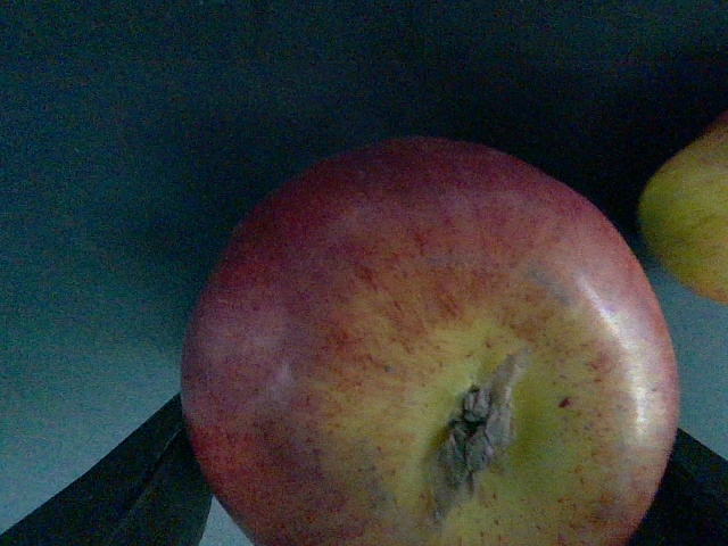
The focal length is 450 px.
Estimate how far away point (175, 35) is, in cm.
11.2
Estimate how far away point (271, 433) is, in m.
0.057
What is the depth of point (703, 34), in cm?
12.8
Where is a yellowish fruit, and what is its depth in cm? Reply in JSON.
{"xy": [694, 205], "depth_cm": 10.1}
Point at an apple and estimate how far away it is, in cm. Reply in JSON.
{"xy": [432, 354], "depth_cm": 5.6}
